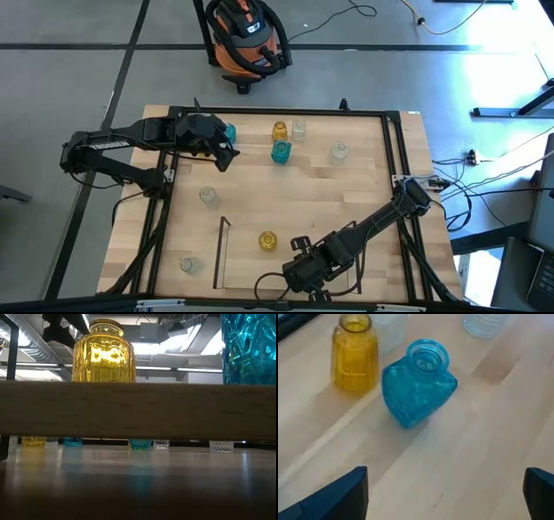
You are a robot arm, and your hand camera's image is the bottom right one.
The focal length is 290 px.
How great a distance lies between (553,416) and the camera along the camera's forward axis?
1.535 ft

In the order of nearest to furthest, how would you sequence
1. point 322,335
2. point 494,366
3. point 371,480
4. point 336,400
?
point 371,480 < point 336,400 < point 322,335 < point 494,366

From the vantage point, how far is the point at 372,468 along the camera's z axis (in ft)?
1.222

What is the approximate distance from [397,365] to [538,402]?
0.875 ft

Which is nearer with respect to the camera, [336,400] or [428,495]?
[428,495]

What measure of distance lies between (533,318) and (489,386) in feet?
0.665

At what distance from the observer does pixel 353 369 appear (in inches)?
14.55

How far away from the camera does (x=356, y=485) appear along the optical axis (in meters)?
0.088

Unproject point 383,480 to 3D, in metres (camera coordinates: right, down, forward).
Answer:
(-0.041, 0.082, 0.368)

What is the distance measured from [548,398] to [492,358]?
11.5cm

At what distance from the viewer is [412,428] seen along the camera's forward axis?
0.407 metres

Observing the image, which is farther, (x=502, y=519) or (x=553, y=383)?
(x=553, y=383)

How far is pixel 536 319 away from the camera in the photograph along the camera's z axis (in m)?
0.563

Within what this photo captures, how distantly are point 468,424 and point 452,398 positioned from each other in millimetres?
48

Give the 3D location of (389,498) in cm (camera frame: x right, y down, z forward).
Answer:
(-3.4, 10.3, 35.9)

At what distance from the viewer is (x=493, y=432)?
432 mm

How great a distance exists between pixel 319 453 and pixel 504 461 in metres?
0.254

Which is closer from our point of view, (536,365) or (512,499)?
(512,499)

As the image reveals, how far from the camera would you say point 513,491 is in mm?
396

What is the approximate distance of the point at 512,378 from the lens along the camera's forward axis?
485mm

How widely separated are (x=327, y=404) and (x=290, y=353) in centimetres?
9.7

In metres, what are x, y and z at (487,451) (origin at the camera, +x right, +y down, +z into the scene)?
(0.103, 0.050, 0.416)

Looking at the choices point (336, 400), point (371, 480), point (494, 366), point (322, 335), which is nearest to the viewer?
point (371, 480)
